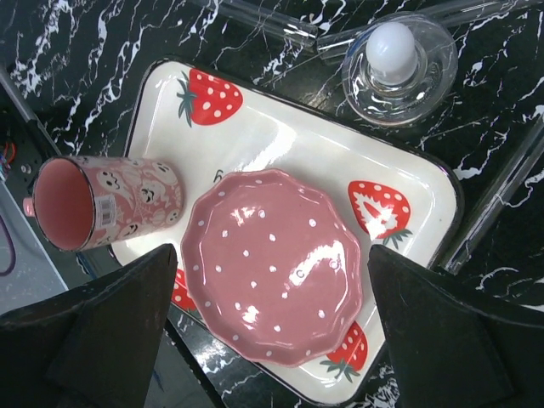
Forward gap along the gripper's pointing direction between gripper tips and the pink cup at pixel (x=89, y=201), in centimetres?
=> about 10.4 centimetres
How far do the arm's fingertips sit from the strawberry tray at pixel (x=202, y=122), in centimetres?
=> about 25.1 centimetres
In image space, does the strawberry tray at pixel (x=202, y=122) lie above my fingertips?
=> yes
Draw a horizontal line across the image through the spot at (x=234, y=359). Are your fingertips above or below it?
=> above
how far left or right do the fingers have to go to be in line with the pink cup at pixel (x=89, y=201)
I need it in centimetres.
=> left 15.5 centimetres
